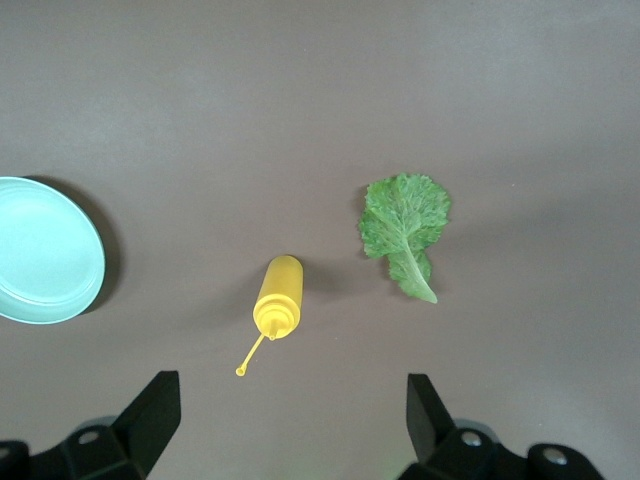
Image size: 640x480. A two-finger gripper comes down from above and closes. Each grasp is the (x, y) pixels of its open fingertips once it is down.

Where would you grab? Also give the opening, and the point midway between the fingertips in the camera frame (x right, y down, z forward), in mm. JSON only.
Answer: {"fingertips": [[246, 301], [310, 315]], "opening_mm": 68, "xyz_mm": [-46, 69, 404]}

